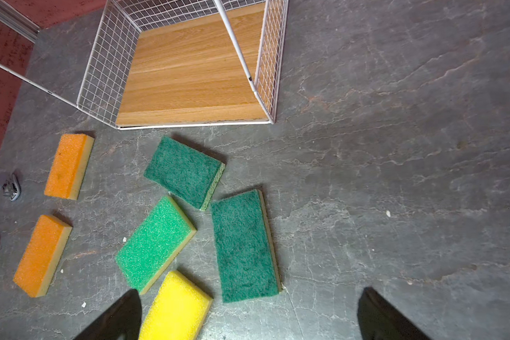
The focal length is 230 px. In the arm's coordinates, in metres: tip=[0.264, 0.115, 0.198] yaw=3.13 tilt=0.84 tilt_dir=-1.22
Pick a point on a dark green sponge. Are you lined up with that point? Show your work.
Dark green sponge: pixel (188, 172)
Where the gripper would land, going straight down: (303, 270)
Gap right in the image ~ -0.148 m
Gap up in the image ~ 0.119 m
Image right, in the arm's axes = (cos(yaw), sin(yaw)) = (cos(3.13), sin(3.13)) = (-1.000, 0.012)
Image up, in the arm's axes = (-sin(yaw), cos(yaw)) = (-0.012, -1.000)
Move = gap right * image right + gap up * image up = -0.148 * (-1.000, 0.012) + 0.119 * (-0.012, -1.000) = (0.147, -0.121) m
Goal = tip + move = (0.264, 0.115) + (0.147, -0.121) = (0.411, -0.006) m
Distance to move = sqrt(0.147**2 + (-0.121)**2) = 0.190 m
Lined up (within 0.02 m)? 0.190 >= 0.02, so no
